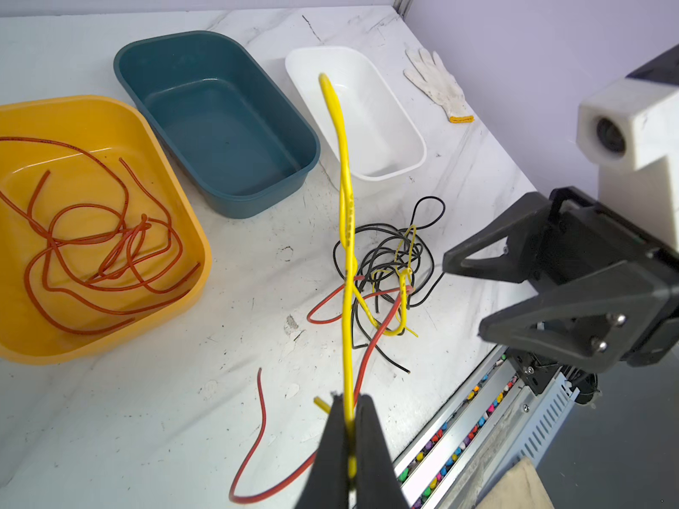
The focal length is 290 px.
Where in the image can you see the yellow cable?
(345, 198)

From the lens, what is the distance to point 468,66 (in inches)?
27.10

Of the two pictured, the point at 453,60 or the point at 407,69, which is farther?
the point at 453,60

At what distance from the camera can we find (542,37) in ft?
1.803

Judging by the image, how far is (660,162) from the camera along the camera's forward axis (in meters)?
0.122

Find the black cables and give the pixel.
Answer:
(377,253)

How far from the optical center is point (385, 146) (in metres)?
0.506

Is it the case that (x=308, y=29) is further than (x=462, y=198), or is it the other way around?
(x=308, y=29)

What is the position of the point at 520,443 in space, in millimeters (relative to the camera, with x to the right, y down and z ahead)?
(245, 238, 376)

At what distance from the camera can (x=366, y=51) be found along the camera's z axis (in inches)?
23.89

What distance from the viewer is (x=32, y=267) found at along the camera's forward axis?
298mm

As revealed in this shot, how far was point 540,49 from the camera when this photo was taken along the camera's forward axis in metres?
0.561

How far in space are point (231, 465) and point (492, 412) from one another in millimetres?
331

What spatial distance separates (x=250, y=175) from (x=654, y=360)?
1.406ft

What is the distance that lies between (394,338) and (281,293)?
0.519ft

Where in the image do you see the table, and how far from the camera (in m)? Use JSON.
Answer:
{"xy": [130, 397], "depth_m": 0.285}

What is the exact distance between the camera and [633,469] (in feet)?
1.334

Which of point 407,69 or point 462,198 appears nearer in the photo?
point 462,198

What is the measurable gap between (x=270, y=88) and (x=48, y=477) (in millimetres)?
442

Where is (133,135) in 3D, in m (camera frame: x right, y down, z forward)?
(-0.241, -0.131, 0.349)
